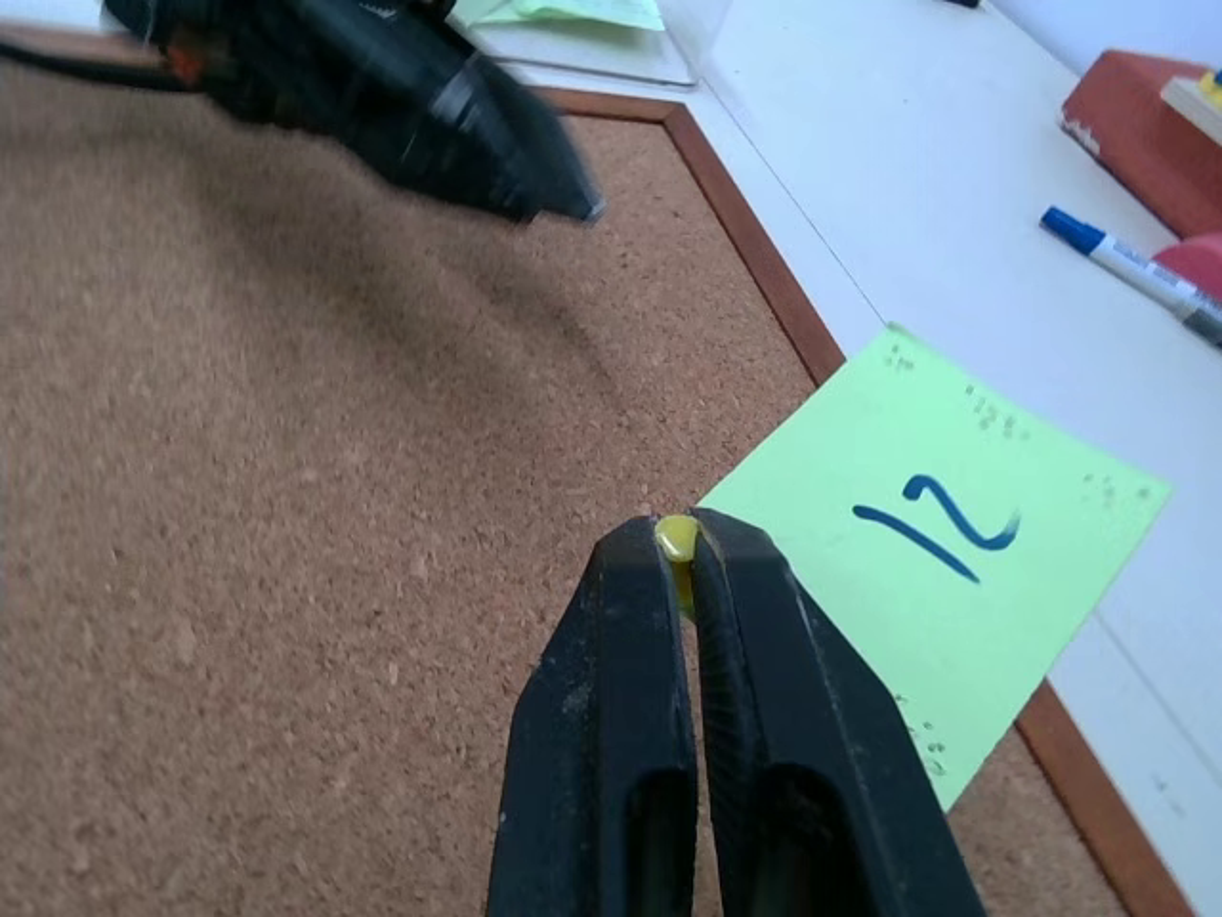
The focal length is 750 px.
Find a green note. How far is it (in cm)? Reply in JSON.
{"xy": [951, 530], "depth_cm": 12.3}
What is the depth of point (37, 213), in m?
0.204
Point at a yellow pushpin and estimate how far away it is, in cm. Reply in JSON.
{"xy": [676, 533], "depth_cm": 9.6}
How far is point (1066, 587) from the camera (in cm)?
11.9
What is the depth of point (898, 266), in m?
0.336
